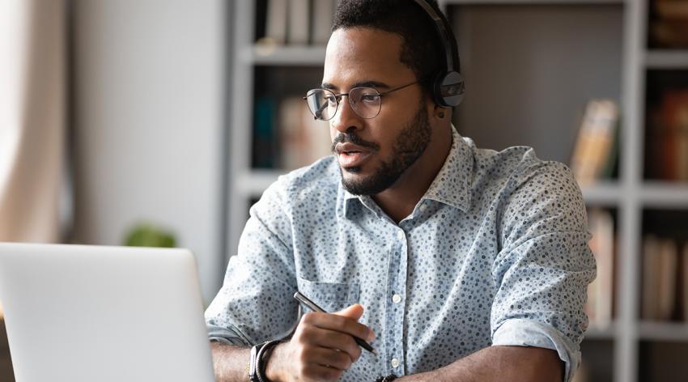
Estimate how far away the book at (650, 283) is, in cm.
544.4
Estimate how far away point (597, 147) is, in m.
5.429
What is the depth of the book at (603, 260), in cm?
545.1
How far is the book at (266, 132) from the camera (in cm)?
586.9
